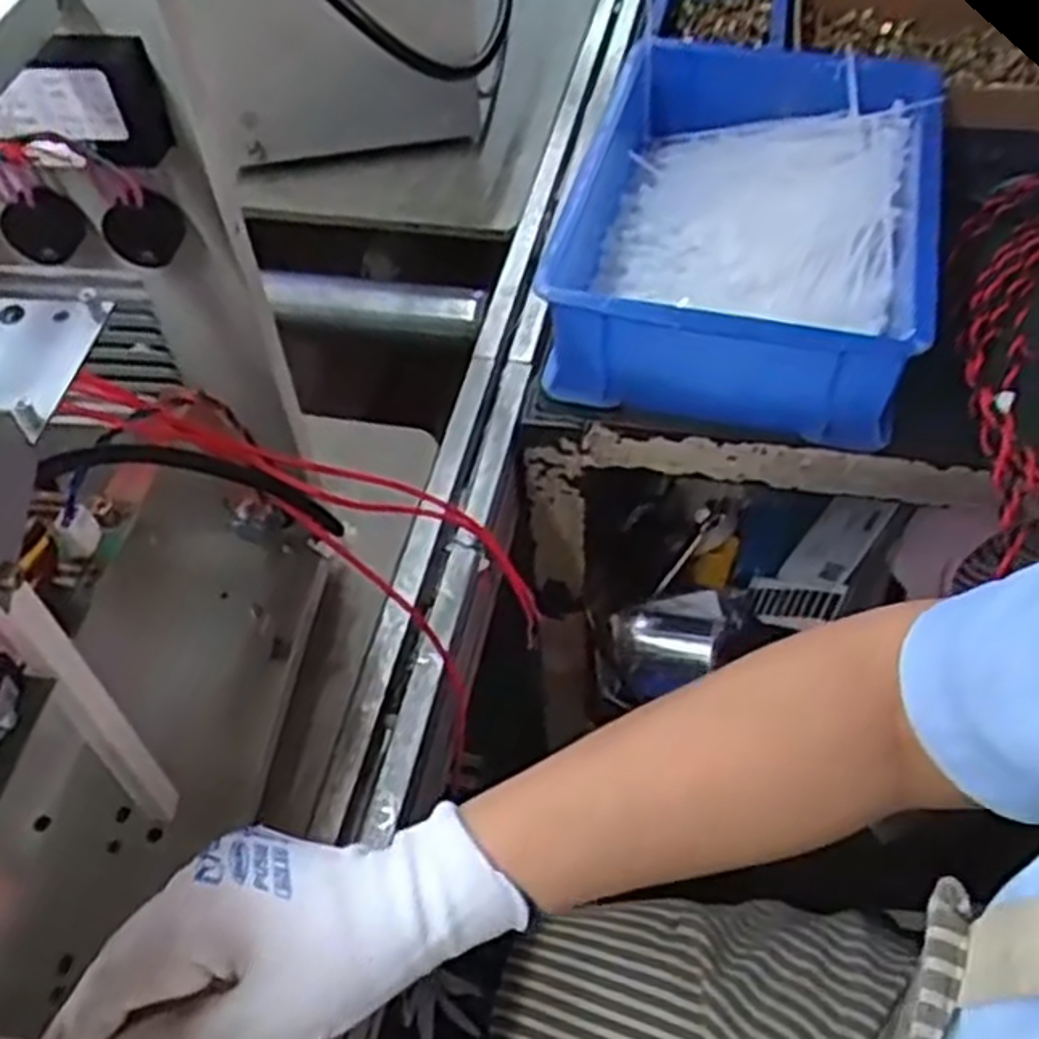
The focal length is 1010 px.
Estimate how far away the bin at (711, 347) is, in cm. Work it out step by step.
Edge pixels: (737, 46), (737, 428)
Real size ≈ 24.1 cm
Apparent size = 428 - 46 = 382 px
Depth = focal length × real size / apparent size = 1010 × 24.1 / 382 = 63.7 cm
